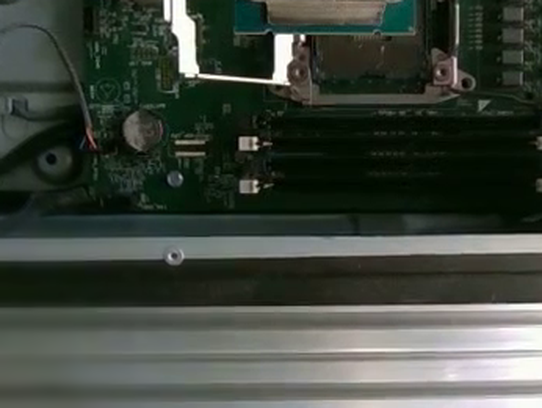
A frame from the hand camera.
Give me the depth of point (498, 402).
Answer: 13.1 inches
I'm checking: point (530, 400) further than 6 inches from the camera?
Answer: Yes
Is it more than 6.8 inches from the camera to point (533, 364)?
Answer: Yes
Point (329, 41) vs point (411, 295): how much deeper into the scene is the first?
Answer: 5.4 inches
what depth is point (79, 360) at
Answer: 14.2 inches
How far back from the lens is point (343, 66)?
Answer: 11.9 inches
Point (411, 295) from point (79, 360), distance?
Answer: 9.9 inches
